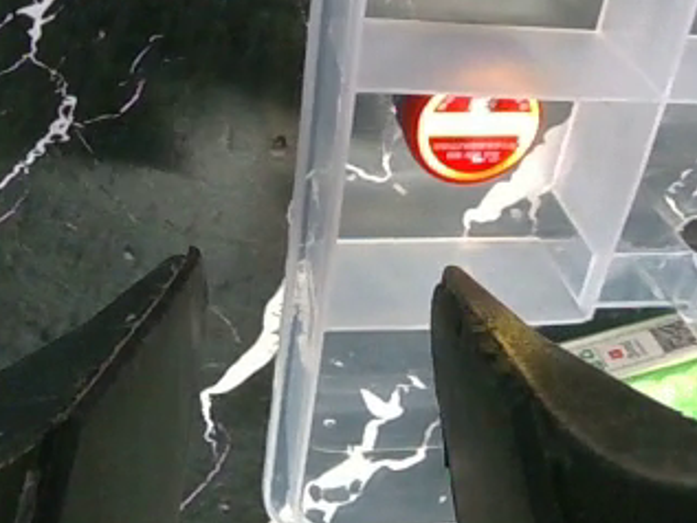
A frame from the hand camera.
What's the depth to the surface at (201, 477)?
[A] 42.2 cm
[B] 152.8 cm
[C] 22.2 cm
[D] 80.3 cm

[C] 22.2 cm

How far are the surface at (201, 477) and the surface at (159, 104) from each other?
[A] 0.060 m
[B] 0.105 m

[B] 0.105 m

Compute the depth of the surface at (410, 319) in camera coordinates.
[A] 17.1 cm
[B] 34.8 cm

[A] 17.1 cm

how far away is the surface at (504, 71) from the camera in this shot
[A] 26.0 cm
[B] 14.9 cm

[B] 14.9 cm

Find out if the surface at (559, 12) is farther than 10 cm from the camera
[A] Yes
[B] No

[A] Yes

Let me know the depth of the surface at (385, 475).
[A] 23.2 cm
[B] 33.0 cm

[A] 23.2 cm

